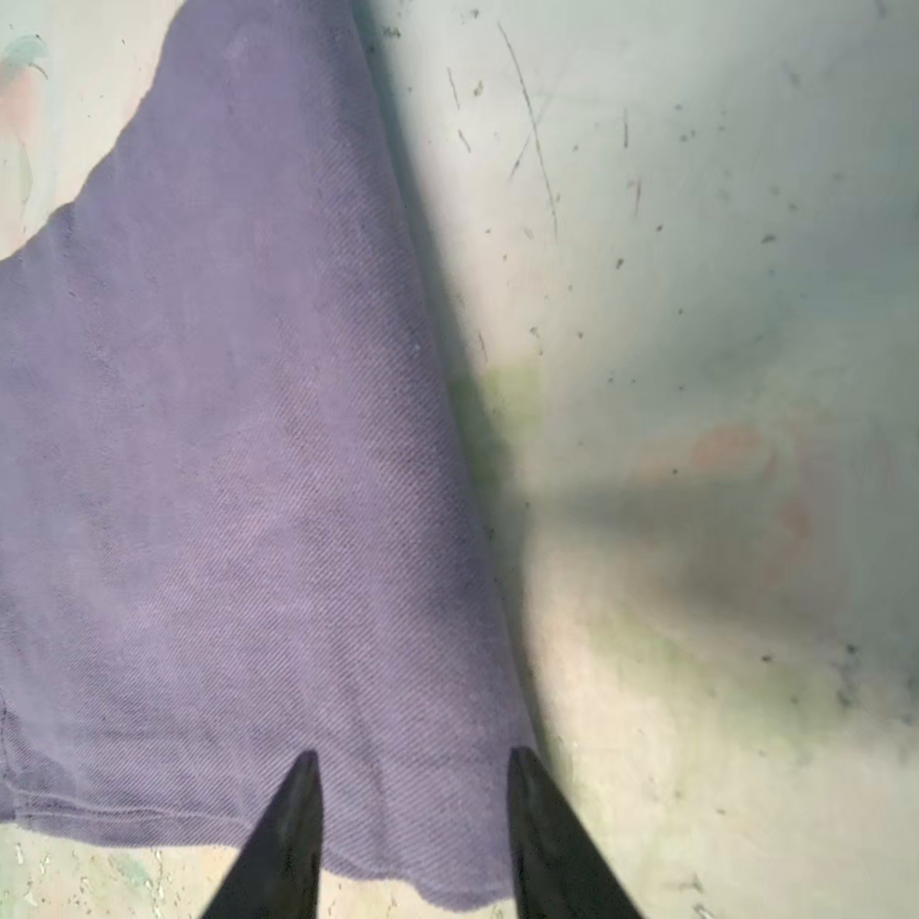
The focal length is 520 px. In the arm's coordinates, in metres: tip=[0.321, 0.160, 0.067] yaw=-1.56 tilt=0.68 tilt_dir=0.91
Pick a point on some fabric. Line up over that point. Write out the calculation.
Fabric: at (138, 521)
Going straight down, the gripper lands at: (481, 684)
Error right in the image ~ -0.129 m
Error up in the image ~ 0.028 m
Image right, in the arm's axes = (cos(yaw), sin(yaw)) = (cos(-1.56), sin(-1.56)) = (0.011, -1.000)
Image up, in the arm's axes = (-sin(yaw), cos(yaw)) = (1.000, 0.011)
Move = error right * image right + error up * image up = -0.129 * (0.011, -1.000) + 0.028 * (1.000, 0.011) = (0.027, 0.129) m
Goal = tip + move = (0.321, 0.160) + (0.027, 0.129) = (0.348, 0.289) m
Length of the move = sqrt(0.027**2 + 0.129**2) = 0.132 m
Lined up already (within 0.02 m)? 0.132 >= 0.02, so no
